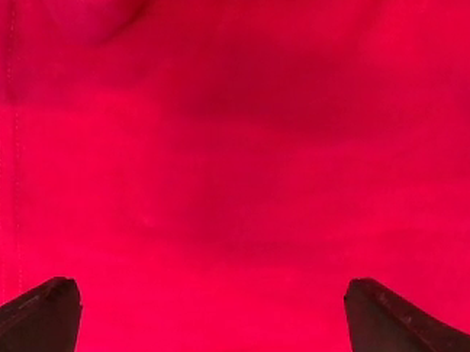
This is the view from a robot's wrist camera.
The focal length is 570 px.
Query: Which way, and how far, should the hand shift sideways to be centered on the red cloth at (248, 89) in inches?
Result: 0.5 in right
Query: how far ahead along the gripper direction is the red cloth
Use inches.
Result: 2.7 in
